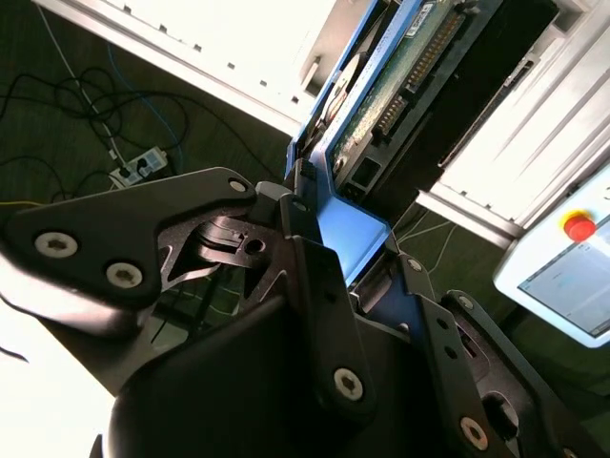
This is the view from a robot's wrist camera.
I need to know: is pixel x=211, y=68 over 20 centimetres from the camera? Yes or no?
Yes.
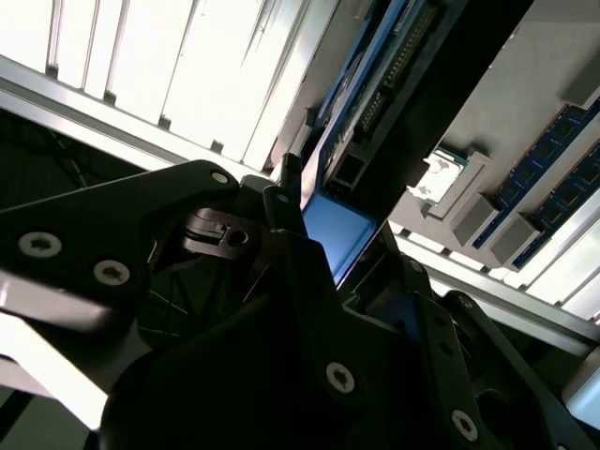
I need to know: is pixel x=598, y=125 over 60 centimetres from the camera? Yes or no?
No.
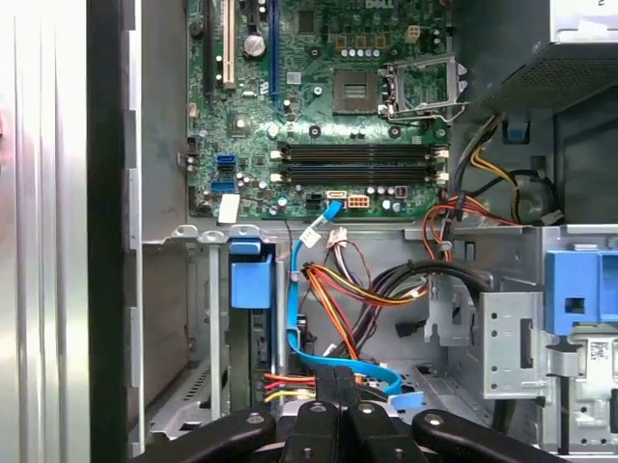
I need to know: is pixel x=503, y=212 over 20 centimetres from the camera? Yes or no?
Yes.
